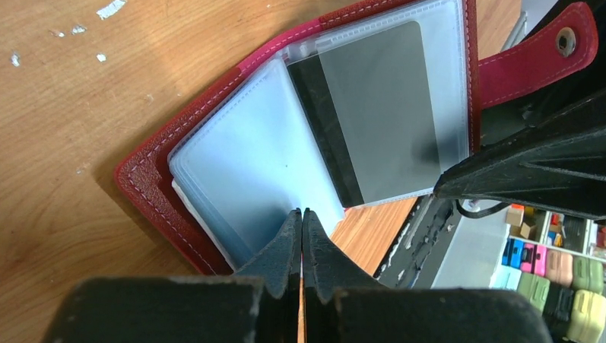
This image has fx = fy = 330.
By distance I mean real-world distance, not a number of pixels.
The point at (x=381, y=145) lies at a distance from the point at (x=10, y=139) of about 13 centimeters.
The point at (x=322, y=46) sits 13 centimeters from the camera.
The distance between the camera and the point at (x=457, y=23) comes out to 12 centimeters.
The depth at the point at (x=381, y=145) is 15 centimeters.
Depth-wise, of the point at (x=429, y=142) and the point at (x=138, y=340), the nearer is the point at (x=138, y=340).
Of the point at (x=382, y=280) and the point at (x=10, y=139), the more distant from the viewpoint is the point at (x=382, y=280).
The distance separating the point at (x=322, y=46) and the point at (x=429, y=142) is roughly 7 centimeters.
